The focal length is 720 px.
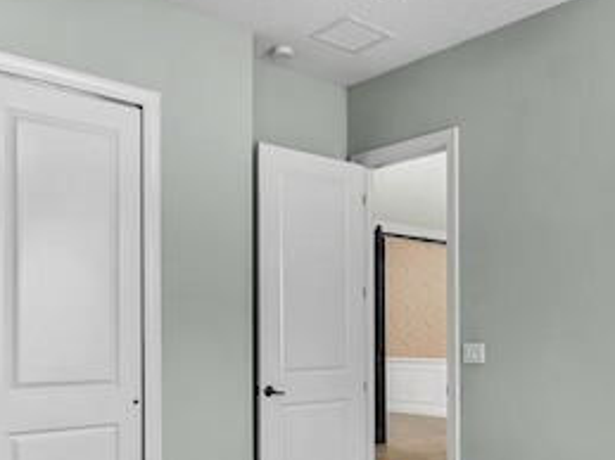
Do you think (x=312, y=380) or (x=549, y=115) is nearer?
(x=549, y=115)

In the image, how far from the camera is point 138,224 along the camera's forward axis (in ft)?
12.5

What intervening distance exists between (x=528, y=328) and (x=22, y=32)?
274cm

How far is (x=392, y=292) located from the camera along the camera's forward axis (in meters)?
9.84

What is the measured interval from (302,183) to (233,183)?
0.54 m

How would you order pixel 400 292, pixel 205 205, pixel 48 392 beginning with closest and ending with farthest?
1. pixel 48 392
2. pixel 205 205
3. pixel 400 292

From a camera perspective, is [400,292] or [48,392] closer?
[48,392]

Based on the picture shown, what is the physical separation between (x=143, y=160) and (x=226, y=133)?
52 cm

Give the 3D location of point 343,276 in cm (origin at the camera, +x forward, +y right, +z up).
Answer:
(462, 25, -30)

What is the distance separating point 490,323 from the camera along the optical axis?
384 cm

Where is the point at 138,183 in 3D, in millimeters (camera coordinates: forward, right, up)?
(3832, -793, 206)

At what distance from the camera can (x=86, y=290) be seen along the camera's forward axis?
11.8 feet

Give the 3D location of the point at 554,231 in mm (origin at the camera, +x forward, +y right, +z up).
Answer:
(3560, 1271, -1)

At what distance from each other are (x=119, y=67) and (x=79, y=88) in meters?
0.23

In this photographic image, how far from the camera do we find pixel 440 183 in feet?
24.6

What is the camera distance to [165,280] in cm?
385

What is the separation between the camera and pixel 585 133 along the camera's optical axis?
136 inches

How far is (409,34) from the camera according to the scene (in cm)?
416

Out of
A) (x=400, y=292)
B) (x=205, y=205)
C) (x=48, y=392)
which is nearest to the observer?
(x=48, y=392)

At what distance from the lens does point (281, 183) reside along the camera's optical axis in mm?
4448

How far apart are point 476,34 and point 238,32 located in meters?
1.31

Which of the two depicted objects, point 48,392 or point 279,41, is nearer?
point 48,392

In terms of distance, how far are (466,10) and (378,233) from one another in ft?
14.3
